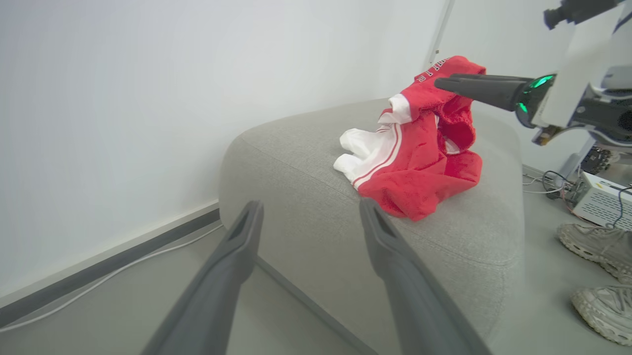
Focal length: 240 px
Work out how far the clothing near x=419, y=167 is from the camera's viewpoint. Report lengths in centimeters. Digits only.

33.6

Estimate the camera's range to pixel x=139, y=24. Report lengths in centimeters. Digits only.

39.0

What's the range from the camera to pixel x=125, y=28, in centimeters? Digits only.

37.8

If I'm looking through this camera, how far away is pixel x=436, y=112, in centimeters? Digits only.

37.1

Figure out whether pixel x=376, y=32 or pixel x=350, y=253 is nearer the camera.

pixel x=350, y=253

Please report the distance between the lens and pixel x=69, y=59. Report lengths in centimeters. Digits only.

34.2

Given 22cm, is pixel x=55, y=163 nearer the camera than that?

no

